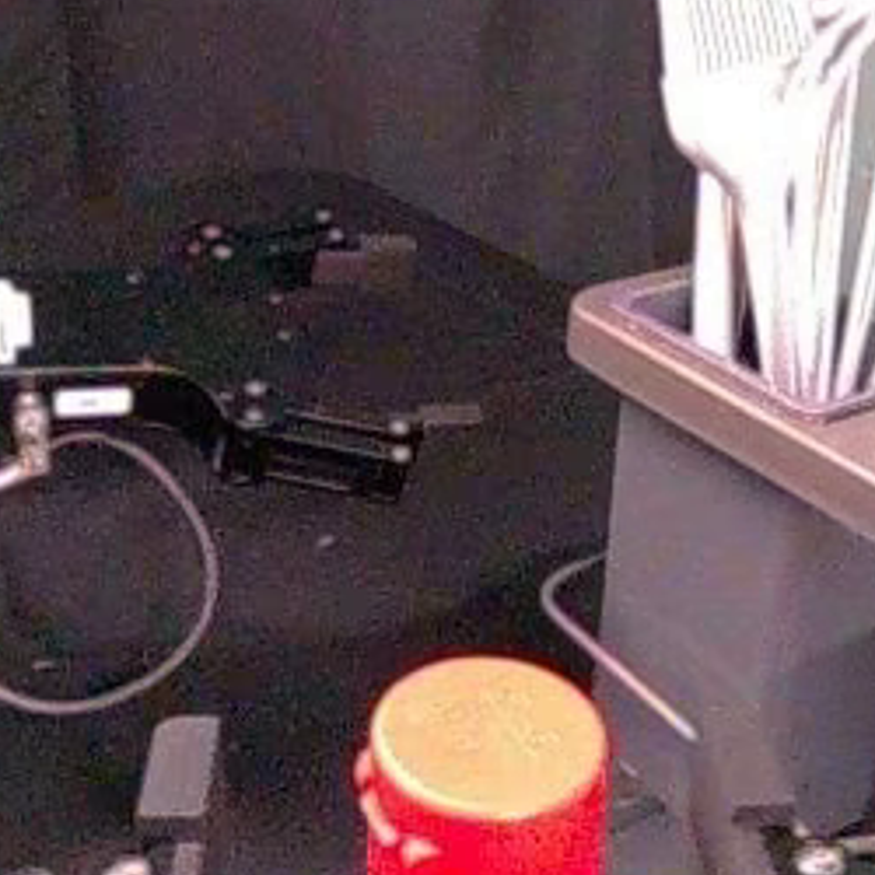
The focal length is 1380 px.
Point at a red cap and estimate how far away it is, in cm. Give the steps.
Location: (481, 775)
Endpoints: (360, 806), (602, 816)
Apparent size = √((602 - 360)² + (816 - 806)²) = 242 px
Real size ≈ 2.8 cm
Depth = focal length × real size / apparent size = 1380 × 2.8 / 242 = 16.0 cm
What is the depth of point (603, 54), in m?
0.92
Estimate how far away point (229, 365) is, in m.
0.39
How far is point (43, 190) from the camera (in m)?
0.83
